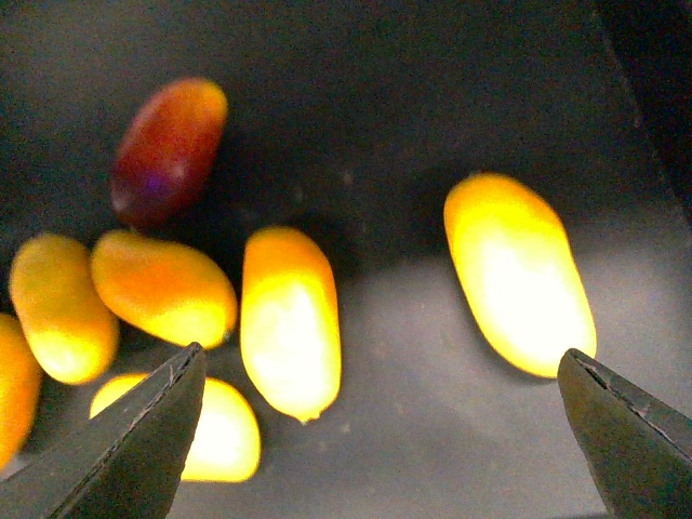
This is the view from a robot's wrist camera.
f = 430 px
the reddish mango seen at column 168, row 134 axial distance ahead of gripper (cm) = 22.8
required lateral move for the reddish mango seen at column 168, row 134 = left
